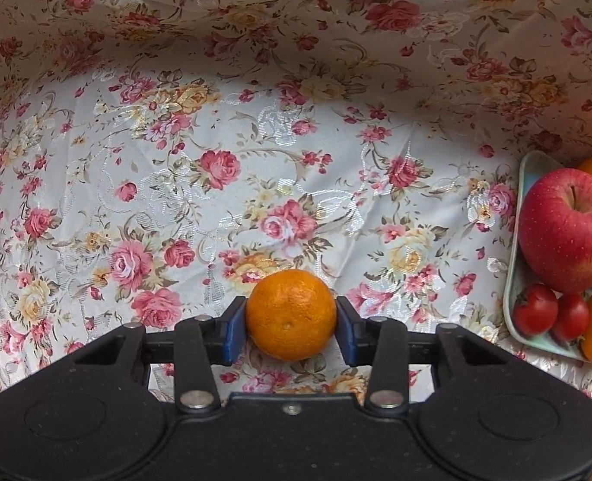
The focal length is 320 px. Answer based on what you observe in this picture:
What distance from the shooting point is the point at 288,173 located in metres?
0.186

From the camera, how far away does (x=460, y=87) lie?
180 millimetres

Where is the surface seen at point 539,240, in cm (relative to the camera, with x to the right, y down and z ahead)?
(14.0, 0.1, 14.7)

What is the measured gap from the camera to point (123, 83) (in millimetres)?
192

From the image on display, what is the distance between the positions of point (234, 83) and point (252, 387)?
0.190 meters

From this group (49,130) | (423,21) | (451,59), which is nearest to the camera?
(423,21)

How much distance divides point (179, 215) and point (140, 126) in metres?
0.071

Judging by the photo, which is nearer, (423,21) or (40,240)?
(423,21)

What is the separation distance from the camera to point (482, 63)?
0.153 m

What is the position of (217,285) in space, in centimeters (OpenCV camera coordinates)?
(-4.3, 2.4, 17.1)

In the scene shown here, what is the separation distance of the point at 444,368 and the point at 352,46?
0.618 ft

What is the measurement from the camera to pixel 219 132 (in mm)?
189

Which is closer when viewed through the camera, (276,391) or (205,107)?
(276,391)

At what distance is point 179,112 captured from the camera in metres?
0.190

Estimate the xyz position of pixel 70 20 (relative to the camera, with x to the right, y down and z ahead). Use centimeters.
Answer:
(-17.4, -16.6, 15.7)

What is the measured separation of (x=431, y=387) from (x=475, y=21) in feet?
0.703

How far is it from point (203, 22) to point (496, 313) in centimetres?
27.8

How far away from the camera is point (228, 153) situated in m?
0.186

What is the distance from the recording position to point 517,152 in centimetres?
20.2

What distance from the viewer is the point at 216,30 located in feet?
0.624

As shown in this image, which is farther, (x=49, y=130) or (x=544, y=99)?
(x=49, y=130)

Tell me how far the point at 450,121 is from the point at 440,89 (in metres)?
0.027

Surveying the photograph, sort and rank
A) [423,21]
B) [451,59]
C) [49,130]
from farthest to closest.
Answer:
[49,130], [451,59], [423,21]
